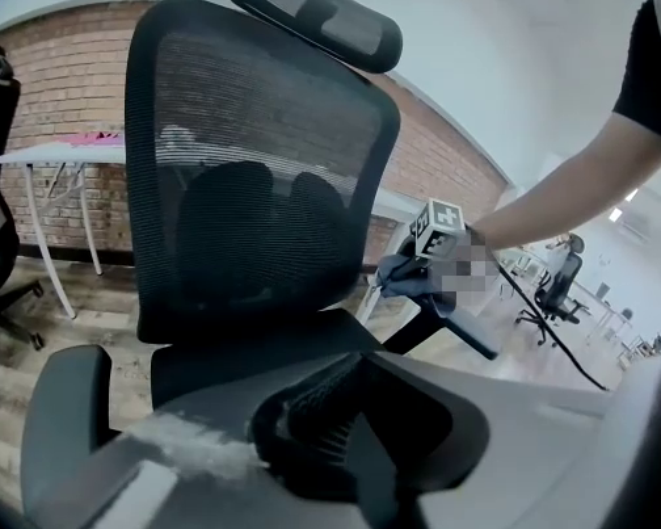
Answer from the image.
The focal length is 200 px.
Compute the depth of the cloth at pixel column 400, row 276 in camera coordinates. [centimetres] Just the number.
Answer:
42.0
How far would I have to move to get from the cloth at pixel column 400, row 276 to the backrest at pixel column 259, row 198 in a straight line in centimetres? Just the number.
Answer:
32.3
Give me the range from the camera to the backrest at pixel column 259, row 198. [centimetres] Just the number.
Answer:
29.1
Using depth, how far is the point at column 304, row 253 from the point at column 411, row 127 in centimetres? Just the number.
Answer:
130.3
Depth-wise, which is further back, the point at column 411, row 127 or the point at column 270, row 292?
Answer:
point at column 411, row 127
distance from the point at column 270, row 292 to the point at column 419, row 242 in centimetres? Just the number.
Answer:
29.0
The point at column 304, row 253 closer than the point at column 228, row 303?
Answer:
No.
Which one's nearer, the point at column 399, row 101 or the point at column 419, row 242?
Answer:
point at column 419, row 242
